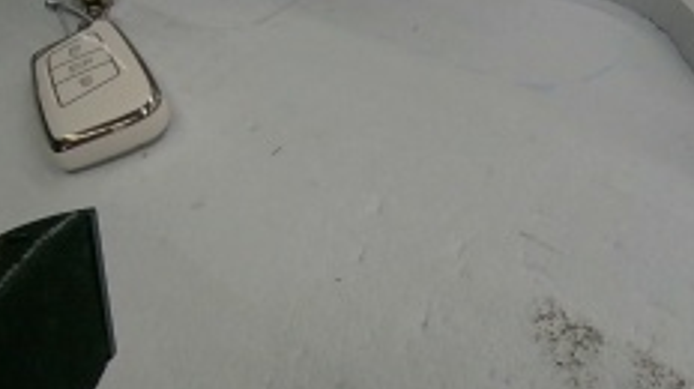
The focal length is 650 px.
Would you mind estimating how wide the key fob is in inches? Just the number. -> 1.4
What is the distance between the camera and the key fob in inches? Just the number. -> 8.4
